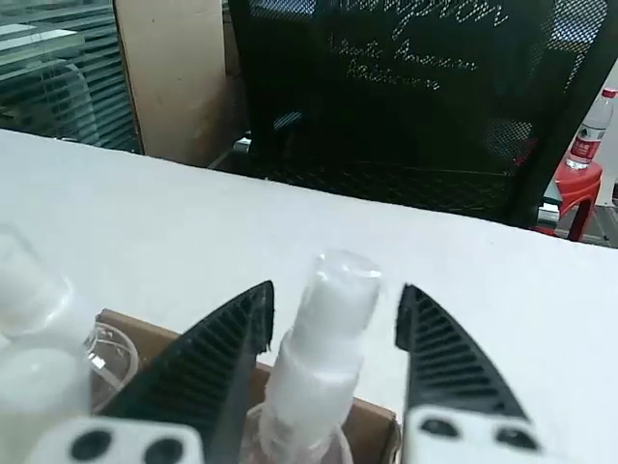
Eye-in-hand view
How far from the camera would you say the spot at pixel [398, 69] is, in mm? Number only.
595
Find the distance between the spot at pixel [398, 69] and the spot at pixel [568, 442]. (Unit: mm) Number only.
484
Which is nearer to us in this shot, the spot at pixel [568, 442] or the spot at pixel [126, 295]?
spot at pixel [568, 442]
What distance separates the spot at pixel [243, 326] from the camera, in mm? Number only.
114
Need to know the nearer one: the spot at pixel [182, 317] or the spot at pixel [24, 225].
spot at pixel [182, 317]
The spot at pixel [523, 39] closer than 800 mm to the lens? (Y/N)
Y
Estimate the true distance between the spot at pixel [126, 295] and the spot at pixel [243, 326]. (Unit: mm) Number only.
265
